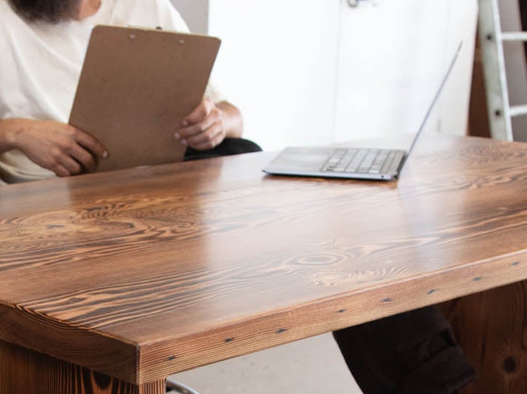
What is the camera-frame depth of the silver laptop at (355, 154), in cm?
220.1
